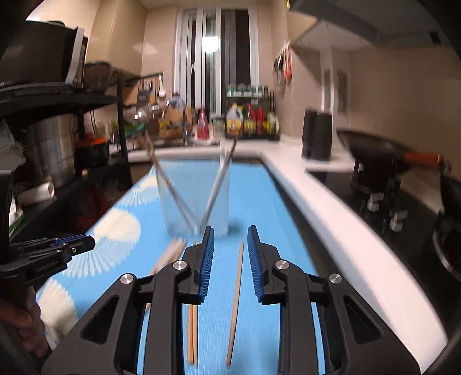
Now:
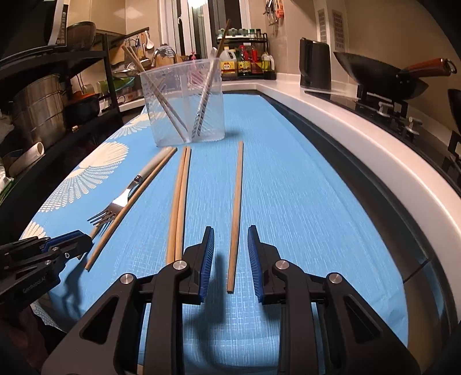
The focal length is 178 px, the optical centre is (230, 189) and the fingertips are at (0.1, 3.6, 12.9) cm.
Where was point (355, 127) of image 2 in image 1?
[338, 234]
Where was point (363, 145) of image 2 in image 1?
[341, 253]
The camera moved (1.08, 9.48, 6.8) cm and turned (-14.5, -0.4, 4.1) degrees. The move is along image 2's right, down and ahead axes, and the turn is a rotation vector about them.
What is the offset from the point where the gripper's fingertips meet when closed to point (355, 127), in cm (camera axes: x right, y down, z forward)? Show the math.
Same point in image 1: (338, 234)
Lens distortion: too large to triangulate
Depth by eye: about 21.1 cm
Right of the camera: about 19.3 cm
Down from the camera: about -9.6 cm
From the fingertips = (right, down, depth) - fingertips = (19.3, -9.6, 21.1) - (0.1, 3.6, 12.9) = (19.2, -13.2, 8.2) cm
Between the fingers? no
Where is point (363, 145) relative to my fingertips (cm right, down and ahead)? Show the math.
Same point in image 1: (341, 253)
Lens distortion: too large to triangulate
Depth by eye: about 18.9 cm
Right of the camera: about 18.4 cm
Down from the camera: about -6.1 cm
From the fingertips = (right, down, depth) - fingertips = (18.4, -6.1, 18.9) - (0.1, 3.6, 12.9) = (18.3, -9.7, 6.0) cm
Between the fingers? no
